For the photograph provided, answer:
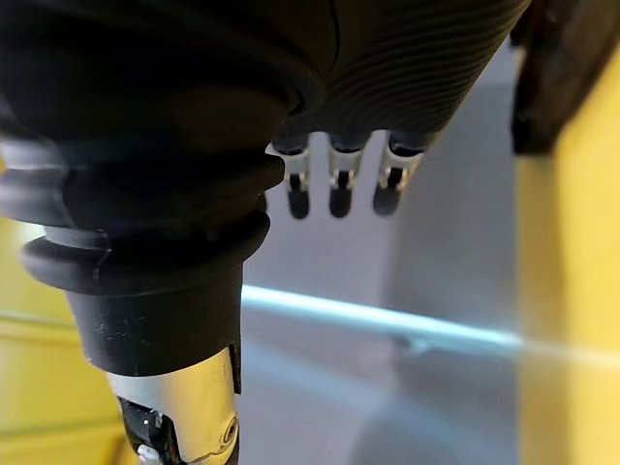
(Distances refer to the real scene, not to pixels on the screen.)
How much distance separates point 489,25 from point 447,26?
1.1 cm

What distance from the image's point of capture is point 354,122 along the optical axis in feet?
0.285

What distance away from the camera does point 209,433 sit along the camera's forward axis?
9.1 centimetres

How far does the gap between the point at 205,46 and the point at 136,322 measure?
58mm

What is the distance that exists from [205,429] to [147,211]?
0.071m

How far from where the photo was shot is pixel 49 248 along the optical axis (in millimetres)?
62

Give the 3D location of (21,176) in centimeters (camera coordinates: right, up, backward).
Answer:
(-5.0, 1.2, -5.2)

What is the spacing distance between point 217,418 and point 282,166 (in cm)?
7.8

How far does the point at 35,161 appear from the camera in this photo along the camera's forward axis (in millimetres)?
50

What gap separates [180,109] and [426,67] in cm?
5.6

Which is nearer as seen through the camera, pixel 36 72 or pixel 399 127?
pixel 36 72

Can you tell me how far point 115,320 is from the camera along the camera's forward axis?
68 millimetres

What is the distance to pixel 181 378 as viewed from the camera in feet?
0.258

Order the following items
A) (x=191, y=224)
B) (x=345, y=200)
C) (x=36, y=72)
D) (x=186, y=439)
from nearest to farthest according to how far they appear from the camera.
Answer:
(x=36, y=72), (x=191, y=224), (x=186, y=439), (x=345, y=200)

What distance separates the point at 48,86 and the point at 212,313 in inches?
2.14

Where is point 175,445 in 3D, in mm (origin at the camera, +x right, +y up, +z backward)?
(-37, -58, -86)

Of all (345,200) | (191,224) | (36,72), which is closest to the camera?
(36,72)

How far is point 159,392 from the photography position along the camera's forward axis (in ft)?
0.258

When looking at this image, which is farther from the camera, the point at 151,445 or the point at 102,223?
the point at 151,445

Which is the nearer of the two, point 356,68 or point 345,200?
point 356,68

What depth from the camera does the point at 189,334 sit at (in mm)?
74

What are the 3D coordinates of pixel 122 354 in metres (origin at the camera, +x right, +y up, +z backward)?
(-0.043, -0.026, -0.071)

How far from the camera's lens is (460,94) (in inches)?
3.13
